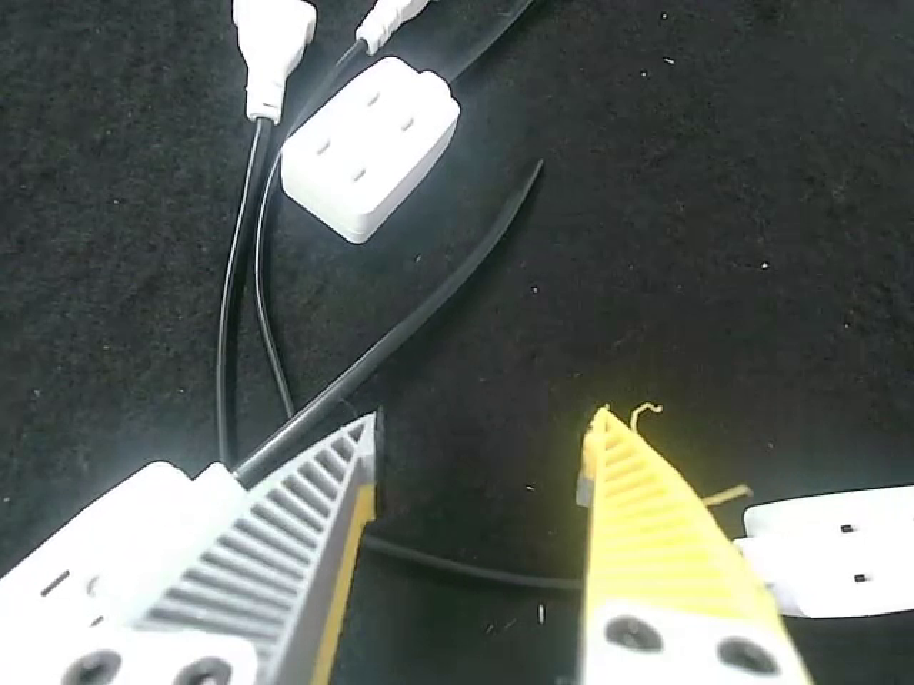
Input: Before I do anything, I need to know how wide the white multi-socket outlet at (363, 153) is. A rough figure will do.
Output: 3 cm.
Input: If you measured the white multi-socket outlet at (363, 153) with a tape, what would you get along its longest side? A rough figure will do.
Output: 5 cm.
